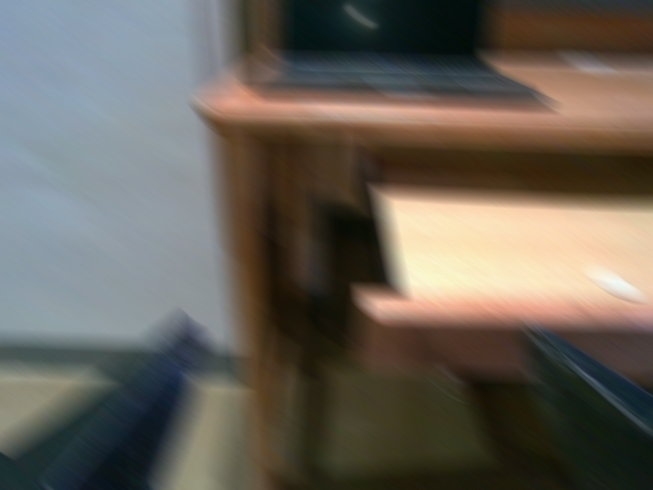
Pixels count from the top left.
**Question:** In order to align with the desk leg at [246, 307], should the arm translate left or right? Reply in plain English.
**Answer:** With respect to the fingers, the desk leg at [246, 307] is located on the left.

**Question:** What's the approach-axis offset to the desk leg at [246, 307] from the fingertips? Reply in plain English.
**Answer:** Projected onto the approach axis, the distance from the fingertips to the desk leg at [246, 307] comes to 12.7 inches.

